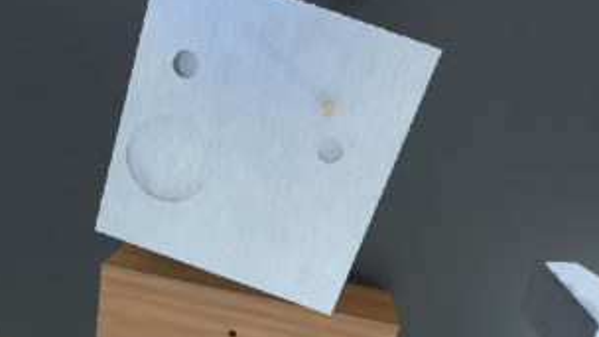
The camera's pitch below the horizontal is 78°.
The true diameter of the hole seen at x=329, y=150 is 1.4 centimetres.
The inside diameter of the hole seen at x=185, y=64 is 1.4 centimetres.
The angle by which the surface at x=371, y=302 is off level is 90°.
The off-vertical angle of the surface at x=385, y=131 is 90°.
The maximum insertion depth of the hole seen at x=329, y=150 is 0.4 centimetres.
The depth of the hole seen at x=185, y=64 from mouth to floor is 1.0 centimetres.
